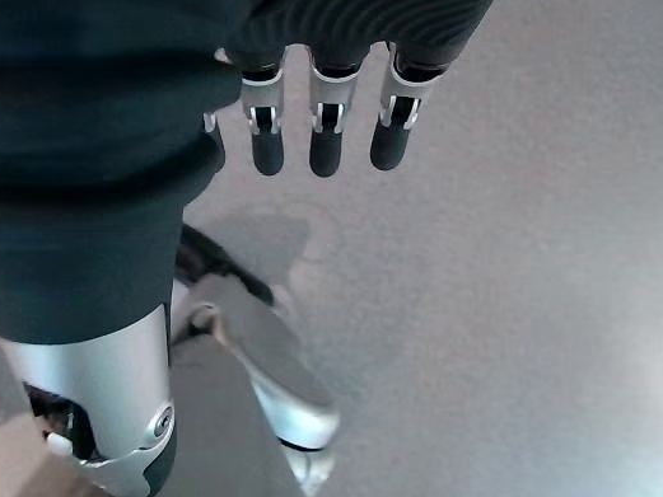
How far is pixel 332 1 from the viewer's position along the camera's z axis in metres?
0.086

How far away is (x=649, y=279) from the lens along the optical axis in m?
0.638

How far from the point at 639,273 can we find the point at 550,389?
0.710 ft

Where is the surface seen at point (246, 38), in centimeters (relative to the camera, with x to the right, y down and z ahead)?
(-2.1, -5.1, 9.6)

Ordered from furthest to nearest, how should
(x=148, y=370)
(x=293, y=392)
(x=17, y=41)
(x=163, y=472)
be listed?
(x=293, y=392), (x=163, y=472), (x=148, y=370), (x=17, y=41)

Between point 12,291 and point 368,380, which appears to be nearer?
point 12,291

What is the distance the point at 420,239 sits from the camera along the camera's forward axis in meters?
0.579

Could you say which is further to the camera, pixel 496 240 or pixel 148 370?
pixel 496 240

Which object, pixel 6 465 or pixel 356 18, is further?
pixel 6 465

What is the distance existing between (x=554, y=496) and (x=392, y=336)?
0.315 meters

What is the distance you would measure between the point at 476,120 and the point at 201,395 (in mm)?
561

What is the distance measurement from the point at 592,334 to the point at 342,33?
0.656 m

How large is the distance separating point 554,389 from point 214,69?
0.666 meters

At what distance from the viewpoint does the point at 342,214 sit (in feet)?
1.850

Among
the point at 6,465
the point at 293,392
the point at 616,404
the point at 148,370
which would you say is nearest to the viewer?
the point at 148,370

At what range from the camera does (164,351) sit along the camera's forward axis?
0.306 feet

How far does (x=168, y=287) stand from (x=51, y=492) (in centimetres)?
10.8

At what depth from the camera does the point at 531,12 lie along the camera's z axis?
64.0 centimetres

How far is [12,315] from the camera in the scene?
65mm

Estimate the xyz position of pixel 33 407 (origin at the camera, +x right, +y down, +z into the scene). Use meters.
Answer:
(-0.065, 0.035, 0.082)

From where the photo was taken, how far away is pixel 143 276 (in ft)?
0.239

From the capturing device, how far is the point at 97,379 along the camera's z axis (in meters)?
0.081

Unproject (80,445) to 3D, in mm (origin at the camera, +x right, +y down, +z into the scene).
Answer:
(-59, 46, 89)
